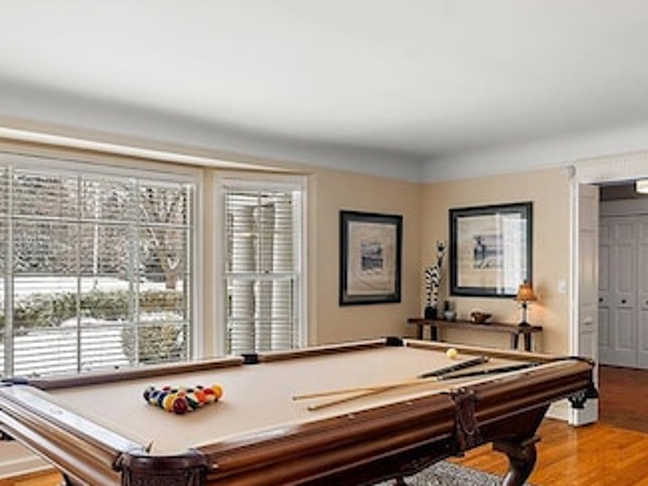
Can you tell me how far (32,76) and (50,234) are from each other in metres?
1.17

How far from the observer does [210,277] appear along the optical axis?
199 inches

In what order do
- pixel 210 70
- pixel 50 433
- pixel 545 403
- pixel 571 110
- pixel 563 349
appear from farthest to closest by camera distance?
pixel 563 349
pixel 571 110
pixel 210 70
pixel 545 403
pixel 50 433

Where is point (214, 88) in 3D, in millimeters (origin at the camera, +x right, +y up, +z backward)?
(-690, 952, -3850)

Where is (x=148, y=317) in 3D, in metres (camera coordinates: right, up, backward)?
(-1.38, -0.60, -4.72)

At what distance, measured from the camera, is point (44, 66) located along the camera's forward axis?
3380mm

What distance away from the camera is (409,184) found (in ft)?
21.0

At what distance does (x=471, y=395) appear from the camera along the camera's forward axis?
2265 millimetres

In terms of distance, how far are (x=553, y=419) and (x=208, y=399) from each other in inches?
160

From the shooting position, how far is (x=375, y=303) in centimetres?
605

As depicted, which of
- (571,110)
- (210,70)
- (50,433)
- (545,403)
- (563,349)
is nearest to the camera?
(50,433)

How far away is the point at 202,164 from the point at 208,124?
39 centimetres

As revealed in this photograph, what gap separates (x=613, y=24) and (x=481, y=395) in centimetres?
184

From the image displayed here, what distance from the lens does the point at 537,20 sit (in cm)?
287

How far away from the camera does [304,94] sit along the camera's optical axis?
13.2ft

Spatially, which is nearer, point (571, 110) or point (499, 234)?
point (571, 110)

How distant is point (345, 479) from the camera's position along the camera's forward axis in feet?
6.42

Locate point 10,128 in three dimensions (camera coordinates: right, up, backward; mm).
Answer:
(-1963, 709, -3807)

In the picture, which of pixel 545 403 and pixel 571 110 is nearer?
pixel 545 403

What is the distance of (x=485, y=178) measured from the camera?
5967 mm

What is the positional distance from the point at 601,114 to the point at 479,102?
3.31 ft

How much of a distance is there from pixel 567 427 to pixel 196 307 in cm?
325

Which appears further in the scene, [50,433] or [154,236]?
[154,236]
